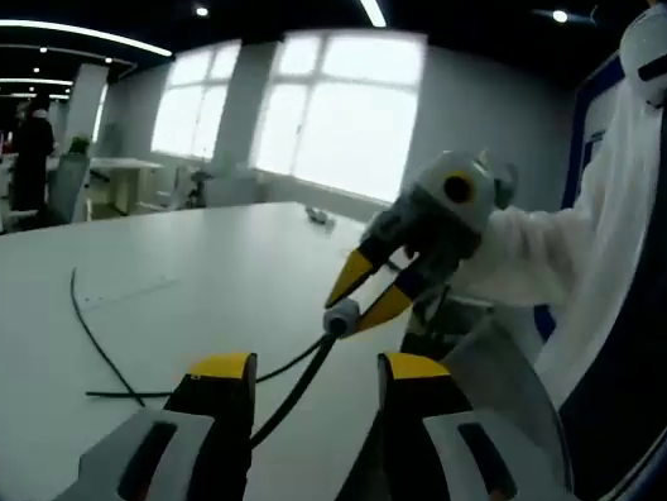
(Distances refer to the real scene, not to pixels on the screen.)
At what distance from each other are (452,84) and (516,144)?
0.775 m

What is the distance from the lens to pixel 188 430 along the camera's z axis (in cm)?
5.1

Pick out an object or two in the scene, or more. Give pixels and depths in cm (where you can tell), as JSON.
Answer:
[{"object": "gland", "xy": [341, 320], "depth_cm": 17.2}, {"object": "cable", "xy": [292, 395]}]

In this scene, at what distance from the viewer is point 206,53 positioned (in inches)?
105.43

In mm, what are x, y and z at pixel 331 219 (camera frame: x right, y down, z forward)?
(-12, -210, 1808)

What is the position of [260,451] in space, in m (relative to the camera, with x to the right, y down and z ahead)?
(-0.091, 0.273, 0.277)

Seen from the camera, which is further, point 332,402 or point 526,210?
point 526,210

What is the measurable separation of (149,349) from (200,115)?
11.535ft

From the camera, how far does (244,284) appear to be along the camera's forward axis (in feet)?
2.352

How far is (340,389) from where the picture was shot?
437mm

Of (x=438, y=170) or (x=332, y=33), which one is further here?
(x=332, y=33)

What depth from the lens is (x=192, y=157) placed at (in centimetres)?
306.3

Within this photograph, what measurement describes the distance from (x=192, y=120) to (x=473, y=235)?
3.844 m

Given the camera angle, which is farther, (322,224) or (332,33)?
(332,33)

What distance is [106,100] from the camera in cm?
368.1

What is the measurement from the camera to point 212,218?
1248mm

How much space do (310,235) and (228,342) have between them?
93.6cm

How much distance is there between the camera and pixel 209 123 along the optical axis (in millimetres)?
2888
